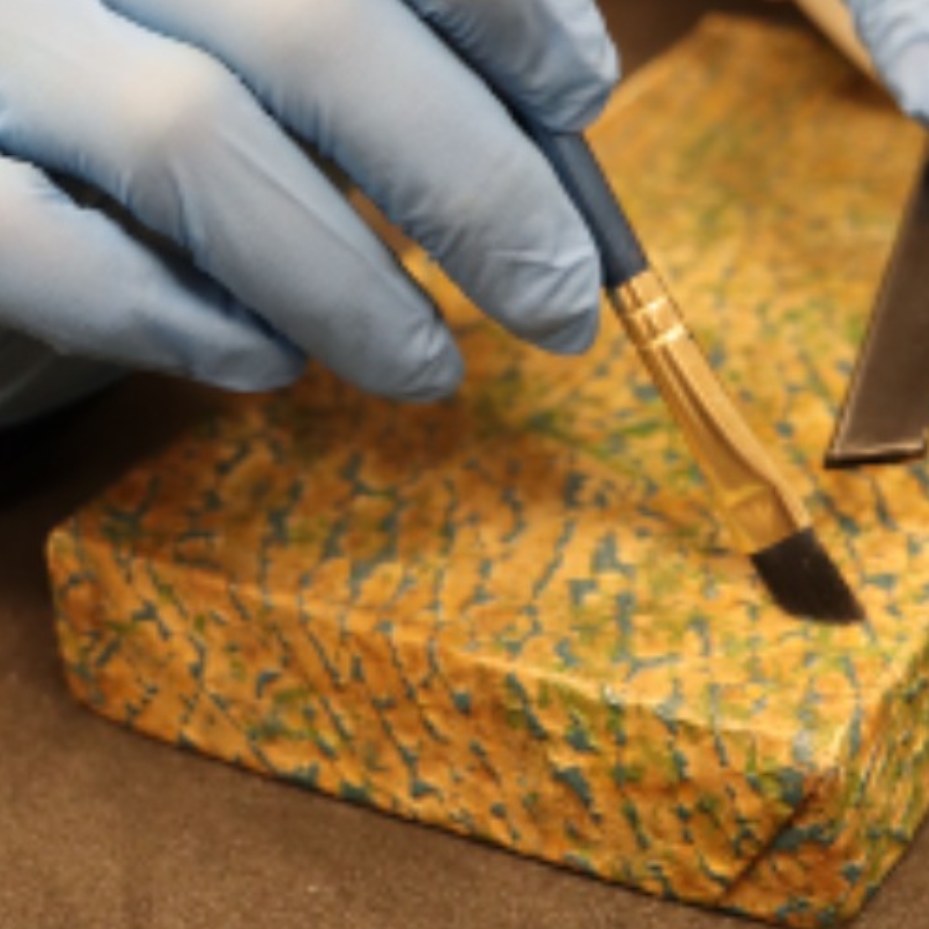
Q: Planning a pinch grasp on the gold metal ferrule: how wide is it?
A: around 0.007 m
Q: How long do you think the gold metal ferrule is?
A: around 0.038 m
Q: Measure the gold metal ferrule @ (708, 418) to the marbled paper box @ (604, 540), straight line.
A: around 0.028 m
